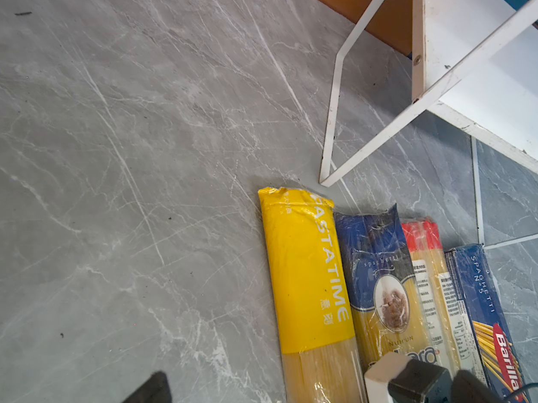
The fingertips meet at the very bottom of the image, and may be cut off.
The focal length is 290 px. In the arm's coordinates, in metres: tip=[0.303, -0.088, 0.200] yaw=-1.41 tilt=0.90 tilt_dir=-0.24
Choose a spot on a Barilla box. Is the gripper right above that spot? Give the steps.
Barilla box: pixel (467, 263)
Where the gripper would land: (212, 355)
Offset right in the picture: about 0.300 m
Offset up in the picture: about 0.095 m
Picture right, in the arm's axes = (cos(yaw), sin(yaw)) = (cos(-1.41), sin(-1.41)) = (0.160, -0.987)
Picture up, in the arm's axes = (-sin(yaw), cos(yaw)) = (0.987, 0.160)
Move = offset right * picture right + offset up * picture up = 0.300 * (0.160, -0.987) + 0.095 * (0.987, 0.160) = (0.142, -0.281) m
New position = tip + move = (0.303, -0.088) + (0.142, -0.281) = (0.445, -0.369) m
Distance to move = sqrt(0.142^2 + (-0.281)^2) = 0.315 m
Lined up (within 0.02 m)? 0.315 >= 0.02, so no
